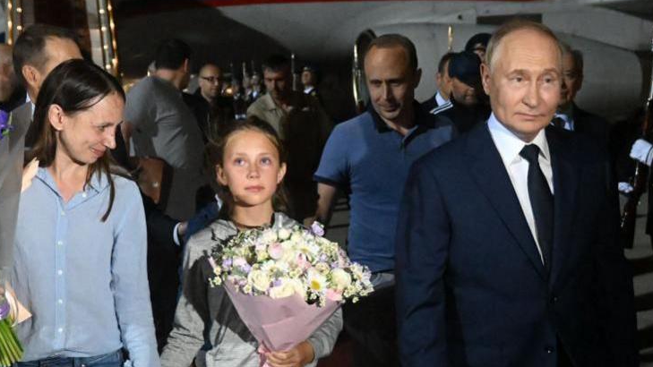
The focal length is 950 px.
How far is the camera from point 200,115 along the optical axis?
6797 mm

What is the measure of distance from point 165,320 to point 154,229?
1.21 meters

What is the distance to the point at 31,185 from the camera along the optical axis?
9.34 feet

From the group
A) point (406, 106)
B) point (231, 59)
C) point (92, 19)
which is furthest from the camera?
point (231, 59)

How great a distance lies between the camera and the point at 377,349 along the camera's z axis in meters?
4.03

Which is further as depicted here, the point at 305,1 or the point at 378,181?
the point at 305,1

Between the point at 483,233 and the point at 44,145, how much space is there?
4.46ft

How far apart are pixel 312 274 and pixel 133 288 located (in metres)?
0.59

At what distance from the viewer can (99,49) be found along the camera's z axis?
43.3ft

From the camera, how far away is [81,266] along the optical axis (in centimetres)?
282

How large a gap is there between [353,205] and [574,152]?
1.53 m

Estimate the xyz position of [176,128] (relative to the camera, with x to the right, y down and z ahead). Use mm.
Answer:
(-883, -323, 5589)

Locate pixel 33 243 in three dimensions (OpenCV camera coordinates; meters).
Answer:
(-0.85, 0.17, 2.79)

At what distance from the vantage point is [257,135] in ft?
10.7

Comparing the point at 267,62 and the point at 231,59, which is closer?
the point at 267,62

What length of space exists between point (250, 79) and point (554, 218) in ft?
47.6

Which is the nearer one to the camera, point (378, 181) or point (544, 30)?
point (544, 30)

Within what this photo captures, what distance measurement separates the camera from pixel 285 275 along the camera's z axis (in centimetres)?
267

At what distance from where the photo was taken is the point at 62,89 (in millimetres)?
2860

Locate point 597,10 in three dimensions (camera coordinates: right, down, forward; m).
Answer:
(4.85, -3.10, 16.94)

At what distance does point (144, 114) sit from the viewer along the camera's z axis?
5.55 metres

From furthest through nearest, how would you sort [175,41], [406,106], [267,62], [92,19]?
[92,19], [267,62], [175,41], [406,106]

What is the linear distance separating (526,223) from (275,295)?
2.35 feet
